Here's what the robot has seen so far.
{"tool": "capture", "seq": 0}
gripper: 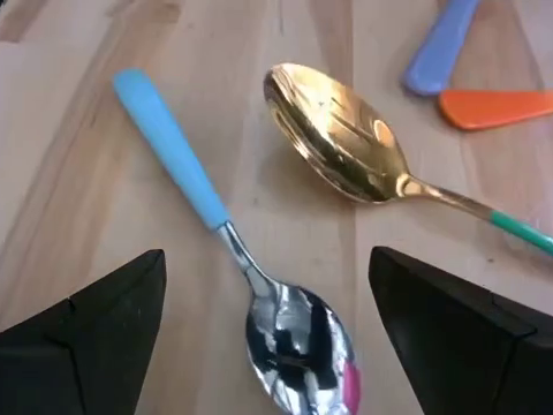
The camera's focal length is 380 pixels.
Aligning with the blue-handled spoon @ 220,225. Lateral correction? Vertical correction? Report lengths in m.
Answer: 0.018 metres left and 0.004 metres up.
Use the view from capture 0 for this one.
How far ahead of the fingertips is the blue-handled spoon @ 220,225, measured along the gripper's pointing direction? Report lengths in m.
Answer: 0.023 metres.
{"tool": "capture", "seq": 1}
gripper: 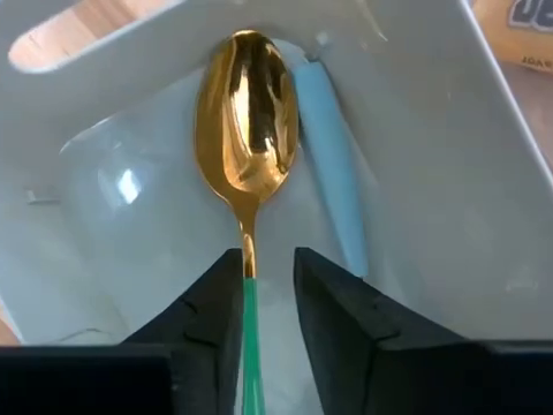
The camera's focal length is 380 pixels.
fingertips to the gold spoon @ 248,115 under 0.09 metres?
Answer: Yes.
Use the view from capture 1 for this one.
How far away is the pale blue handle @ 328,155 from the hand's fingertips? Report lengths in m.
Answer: 0.064 metres.
